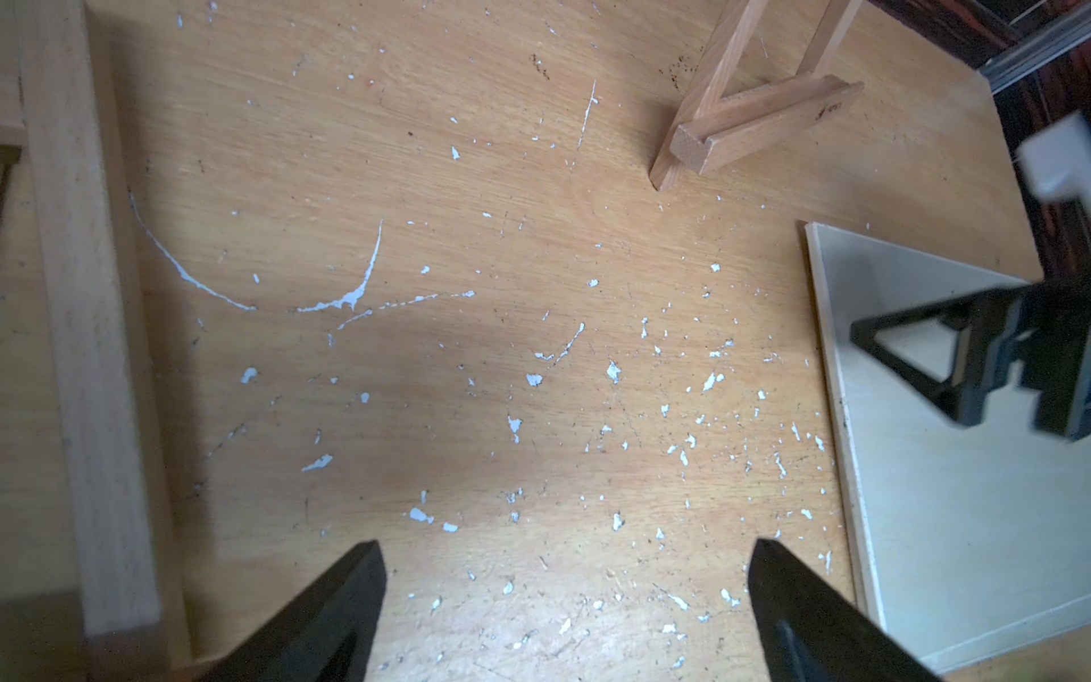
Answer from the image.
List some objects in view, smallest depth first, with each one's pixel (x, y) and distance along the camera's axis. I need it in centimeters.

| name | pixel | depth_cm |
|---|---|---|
| wooden beam | [738, 20] | 20.3 |
| small wooden easel | [709, 131] | 23.2 |
| wooden beam | [742, 124] | 24.5 |
| wooden beam | [811, 64] | 29.2 |

